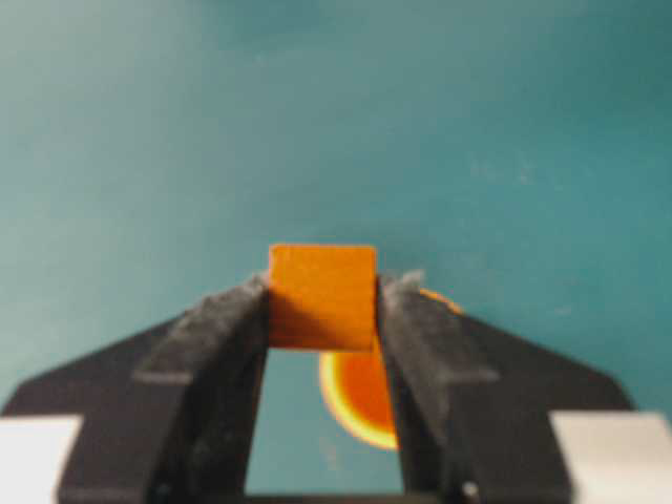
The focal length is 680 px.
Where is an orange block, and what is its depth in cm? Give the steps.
Position in the image: (322, 284)
Edge pixels: (270, 297), (375, 297)
Apparent size = 375 − 270 = 105 px
Real size ≈ 2.2 cm
Distance from the camera = focal length × real size / apparent size = 680 × 2.2 / 105 = 14.2 cm
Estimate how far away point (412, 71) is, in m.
0.353
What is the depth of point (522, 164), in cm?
34.1
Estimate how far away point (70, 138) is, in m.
0.344
